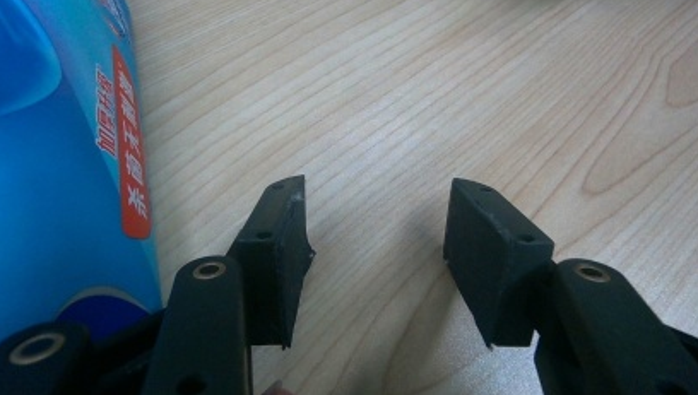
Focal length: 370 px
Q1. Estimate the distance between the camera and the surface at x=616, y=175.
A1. The photo places the surface at x=616, y=175 at a depth of 124 mm.

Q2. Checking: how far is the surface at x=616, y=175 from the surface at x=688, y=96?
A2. The 3D distance between the surface at x=616, y=175 and the surface at x=688, y=96 comes to 54 mm.

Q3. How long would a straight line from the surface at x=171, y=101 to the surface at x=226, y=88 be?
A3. A string stretched from the surface at x=171, y=101 to the surface at x=226, y=88 would measure 20 mm.

